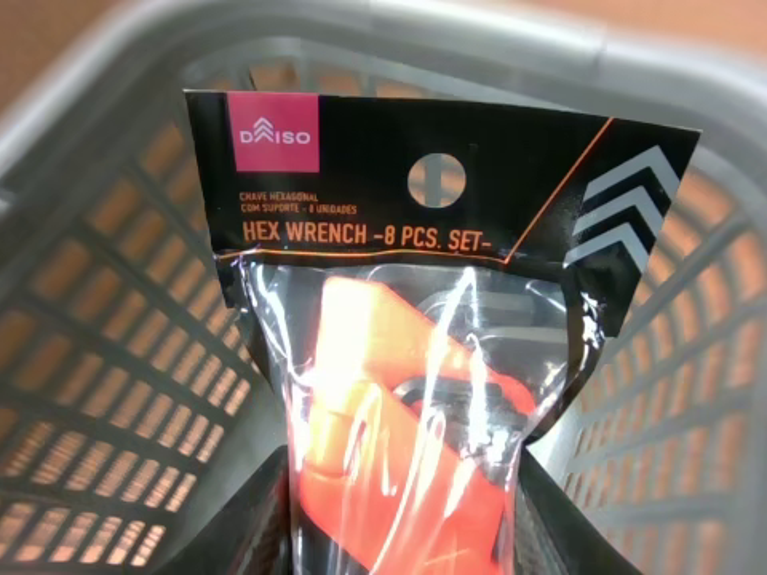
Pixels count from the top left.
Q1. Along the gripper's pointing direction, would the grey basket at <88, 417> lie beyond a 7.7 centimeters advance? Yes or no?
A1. Yes.

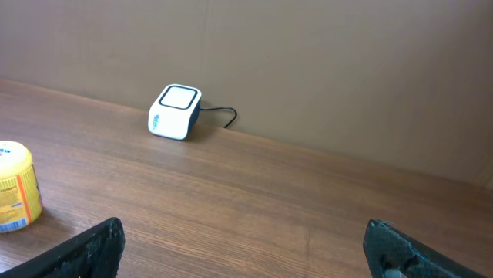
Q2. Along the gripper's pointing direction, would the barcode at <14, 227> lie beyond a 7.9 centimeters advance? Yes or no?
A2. Yes.

